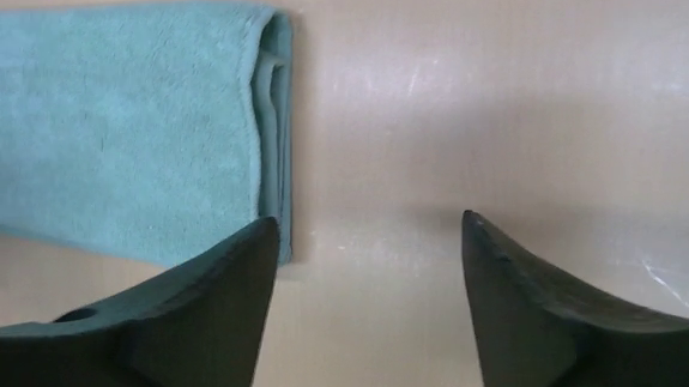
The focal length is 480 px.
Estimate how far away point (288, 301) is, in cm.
23.5
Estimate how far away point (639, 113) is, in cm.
17.8
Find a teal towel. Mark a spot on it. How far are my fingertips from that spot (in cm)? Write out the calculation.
Where the fingertips would meet: at (370, 225), depth ≈ 14.9 cm
Teal towel: at (145, 113), depth ≈ 24.8 cm
Forward = object depth - fingertip depth = 24.8 - 14.9 = 9.9 cm
Right of the fingertips ≈ -12.2 cm
Down from the fingertips ≈ -4.6 cm
Distance = √(forward² + right² + down²) = √(9.9² + (-12.2)² + (-4.6)²) = 16.4 cm
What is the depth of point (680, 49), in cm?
17.2
